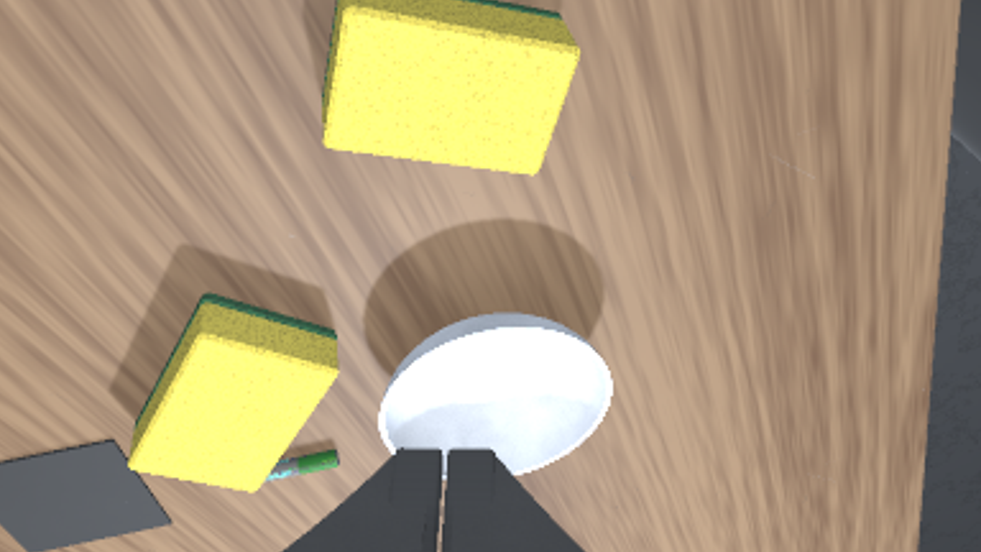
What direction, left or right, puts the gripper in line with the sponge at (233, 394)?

My answer: left.

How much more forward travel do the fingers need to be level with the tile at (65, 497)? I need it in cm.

That'd be 20.6 centimeters.

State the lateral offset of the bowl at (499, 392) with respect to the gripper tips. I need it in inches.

0.4 inches right, roughly.

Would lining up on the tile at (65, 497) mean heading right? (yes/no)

no

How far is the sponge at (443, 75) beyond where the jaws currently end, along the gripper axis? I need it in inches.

7.0 inches more.

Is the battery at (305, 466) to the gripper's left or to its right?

It's left for the battery at (305, 466).

